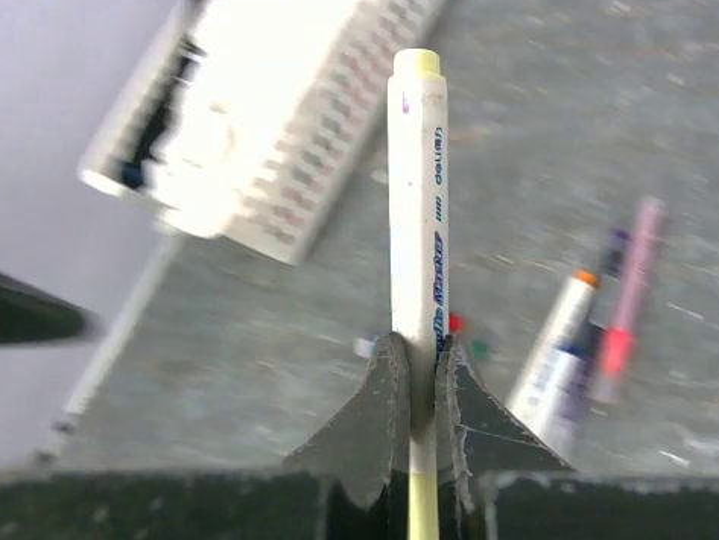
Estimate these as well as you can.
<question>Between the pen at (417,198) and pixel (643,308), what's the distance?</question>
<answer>A string stretched from the pen at (417,198) to pixel (643,308) would measure 25.8 cm.</answer>
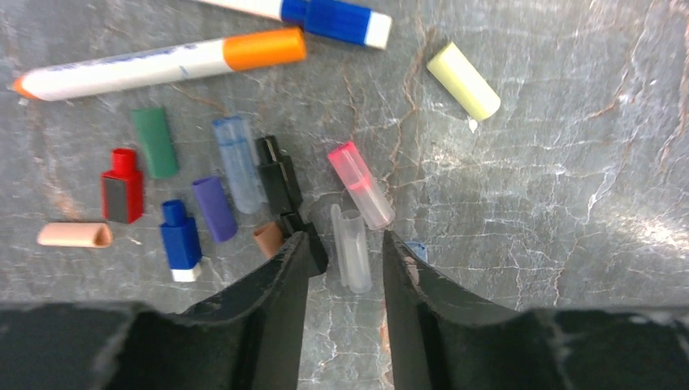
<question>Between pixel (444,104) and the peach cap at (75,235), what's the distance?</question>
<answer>A string stretched from pixel (444,104) to the peach cap at (75,235) would measure 18.6 cm.</answer>
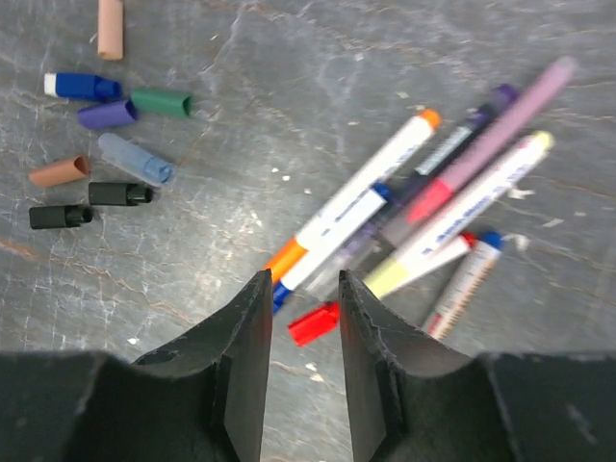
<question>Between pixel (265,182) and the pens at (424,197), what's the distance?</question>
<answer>A string stretched from pixel (265,182) to the pens at (424,197) would measure 8.4 cm.</answer>
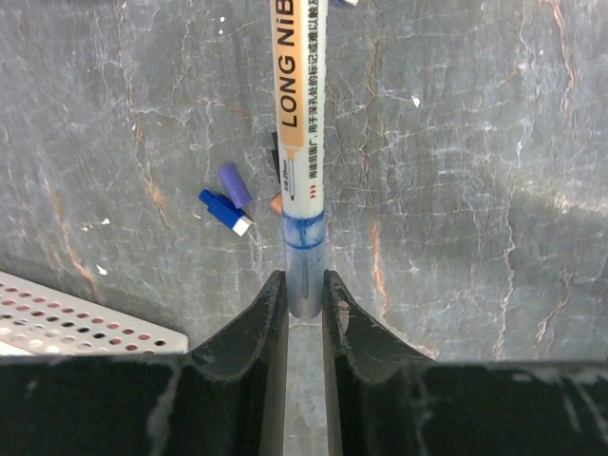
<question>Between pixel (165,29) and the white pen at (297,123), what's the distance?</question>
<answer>A string stretched from pixel (165,29) to the white pen at (297,123) would measure 23.0 cm.</answer>
